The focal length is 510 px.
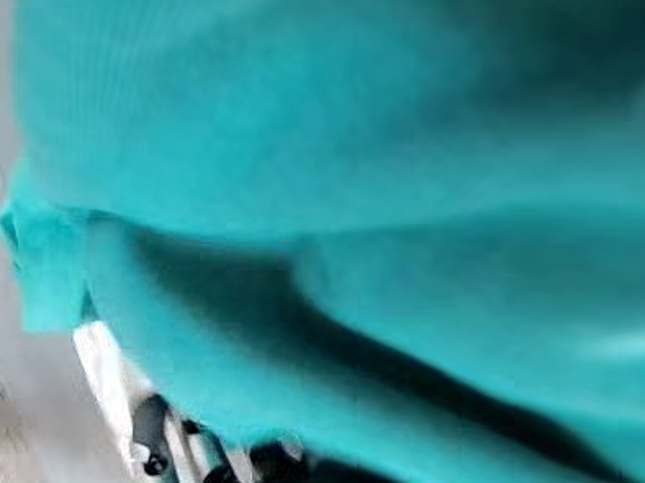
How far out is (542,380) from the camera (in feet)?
0.202

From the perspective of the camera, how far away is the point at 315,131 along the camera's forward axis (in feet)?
0.202

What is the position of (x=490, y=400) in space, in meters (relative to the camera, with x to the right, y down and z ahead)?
(0.022, 0.021, 0.069)

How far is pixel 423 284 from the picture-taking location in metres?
0.066

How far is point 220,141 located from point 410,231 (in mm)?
26

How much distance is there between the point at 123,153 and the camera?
0.066 m

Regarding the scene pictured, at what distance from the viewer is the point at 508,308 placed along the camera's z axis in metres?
0.059

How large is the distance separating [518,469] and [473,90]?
5.6 cm

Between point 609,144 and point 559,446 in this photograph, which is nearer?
point 609,144

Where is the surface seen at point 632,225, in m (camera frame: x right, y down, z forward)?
(0.030, -0.002, 0.051)

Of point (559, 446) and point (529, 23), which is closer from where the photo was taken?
point (529, 23)

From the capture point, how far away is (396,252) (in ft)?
0.225

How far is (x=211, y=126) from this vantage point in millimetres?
61

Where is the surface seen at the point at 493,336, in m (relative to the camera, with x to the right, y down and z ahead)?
(0.020, 0.011, 0.062)

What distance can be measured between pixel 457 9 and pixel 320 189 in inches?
1.15

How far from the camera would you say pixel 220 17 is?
52 millimetres

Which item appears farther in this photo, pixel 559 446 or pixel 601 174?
pixel 559 446

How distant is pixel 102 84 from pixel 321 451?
7.0cm

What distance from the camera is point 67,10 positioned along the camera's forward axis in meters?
0.056

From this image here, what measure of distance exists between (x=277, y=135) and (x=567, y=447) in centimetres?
5.6

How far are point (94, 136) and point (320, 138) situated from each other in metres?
0.030
